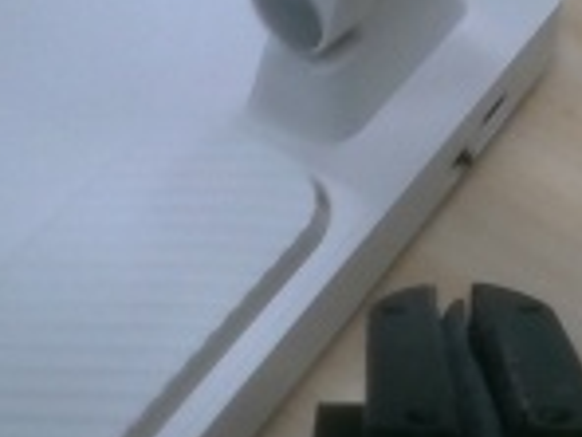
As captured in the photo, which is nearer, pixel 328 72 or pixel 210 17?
pixel 328 72

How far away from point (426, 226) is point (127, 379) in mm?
63

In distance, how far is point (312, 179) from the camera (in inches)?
5.55

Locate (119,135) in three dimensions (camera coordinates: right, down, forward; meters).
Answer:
(-0.030, -0.014, 0.158)

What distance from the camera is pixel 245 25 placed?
174 millimetres

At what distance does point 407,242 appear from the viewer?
0.147m

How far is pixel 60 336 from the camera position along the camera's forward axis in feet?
0.413

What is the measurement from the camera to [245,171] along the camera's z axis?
142 mm

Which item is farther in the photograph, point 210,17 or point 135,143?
point 210,17

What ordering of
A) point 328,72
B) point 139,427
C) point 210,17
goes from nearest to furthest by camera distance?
point 139,427 → point 328,72 → point 210,17

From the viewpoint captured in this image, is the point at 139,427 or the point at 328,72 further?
the point at 328,72

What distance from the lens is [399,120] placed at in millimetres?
148

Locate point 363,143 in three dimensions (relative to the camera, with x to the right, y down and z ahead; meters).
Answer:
(0.013, -0.012, 0.146)

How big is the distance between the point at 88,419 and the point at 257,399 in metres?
0.025

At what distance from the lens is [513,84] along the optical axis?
0.158 meters

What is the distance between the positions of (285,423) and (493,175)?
6.3 centimetres

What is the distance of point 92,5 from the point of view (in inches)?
7.28

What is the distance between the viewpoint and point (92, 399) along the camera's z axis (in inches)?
4.69

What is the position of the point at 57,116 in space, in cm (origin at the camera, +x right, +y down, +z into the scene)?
(-4.2, -1.8, 16.4)

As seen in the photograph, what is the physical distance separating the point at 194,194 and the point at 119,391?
35mm

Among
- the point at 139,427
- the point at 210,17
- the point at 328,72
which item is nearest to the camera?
the point at 139,427

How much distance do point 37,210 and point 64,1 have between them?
5.8cm

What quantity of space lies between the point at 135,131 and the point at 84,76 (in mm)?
21
